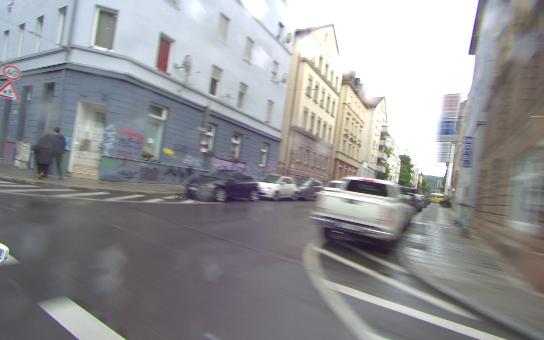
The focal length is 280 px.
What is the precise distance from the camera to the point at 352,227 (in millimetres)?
6369

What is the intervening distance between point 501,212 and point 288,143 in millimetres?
19934

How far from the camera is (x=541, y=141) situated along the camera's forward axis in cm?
620

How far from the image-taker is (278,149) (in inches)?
966

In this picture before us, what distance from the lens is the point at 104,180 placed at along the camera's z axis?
1228 centimetres

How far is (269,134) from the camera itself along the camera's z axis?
23229 millimetres

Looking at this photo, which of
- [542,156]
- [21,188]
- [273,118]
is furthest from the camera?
[273,118]

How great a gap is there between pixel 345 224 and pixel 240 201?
8.23m

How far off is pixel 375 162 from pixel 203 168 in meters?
49.5

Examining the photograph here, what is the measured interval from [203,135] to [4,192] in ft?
26.5

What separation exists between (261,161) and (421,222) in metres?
12.6

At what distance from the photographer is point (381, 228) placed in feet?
20.1

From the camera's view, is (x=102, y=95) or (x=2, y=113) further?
(x=2, y=113)

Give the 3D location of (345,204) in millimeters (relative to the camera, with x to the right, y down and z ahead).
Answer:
(1704, 774, 6463)

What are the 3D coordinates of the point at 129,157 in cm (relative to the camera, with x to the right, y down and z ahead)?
(-657, -55, 1303)

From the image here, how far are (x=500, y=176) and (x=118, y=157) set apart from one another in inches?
588

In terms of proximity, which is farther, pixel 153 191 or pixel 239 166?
pixel 239 166

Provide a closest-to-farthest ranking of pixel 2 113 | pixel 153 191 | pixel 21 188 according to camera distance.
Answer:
1. pixel 21 188
2. pixel 153 191
3. pixel 2 113

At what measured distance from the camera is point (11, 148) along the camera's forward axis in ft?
47.5

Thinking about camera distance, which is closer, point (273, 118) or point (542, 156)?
point (542, 156)

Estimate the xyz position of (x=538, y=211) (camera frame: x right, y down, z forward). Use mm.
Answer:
(5177, 784, 5437)

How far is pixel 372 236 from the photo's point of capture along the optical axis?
242 inches

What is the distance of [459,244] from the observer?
9077 mm
